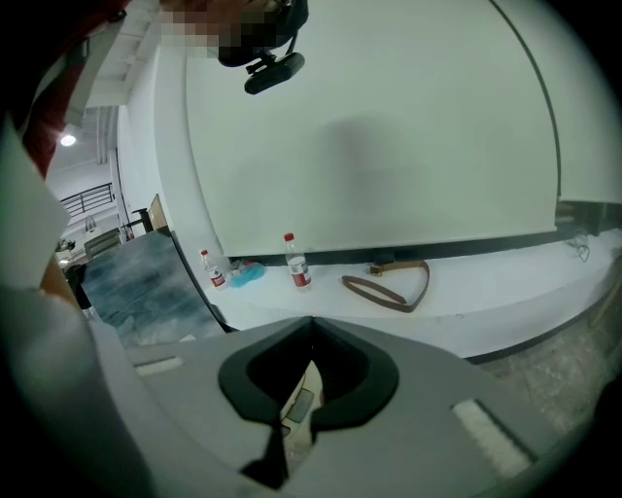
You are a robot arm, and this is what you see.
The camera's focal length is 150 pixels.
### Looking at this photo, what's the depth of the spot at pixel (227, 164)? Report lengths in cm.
56.5 cm.

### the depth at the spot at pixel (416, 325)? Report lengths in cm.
32.3 cm.

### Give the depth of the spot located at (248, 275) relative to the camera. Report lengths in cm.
74.2 cm.

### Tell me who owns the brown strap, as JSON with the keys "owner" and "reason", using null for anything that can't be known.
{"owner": null, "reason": "The photo doesn't show who owns the strap."}

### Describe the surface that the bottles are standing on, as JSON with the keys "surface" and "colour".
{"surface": "ledge", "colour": "white"}

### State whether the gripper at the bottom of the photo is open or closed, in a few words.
It looks closed, with its tips together.

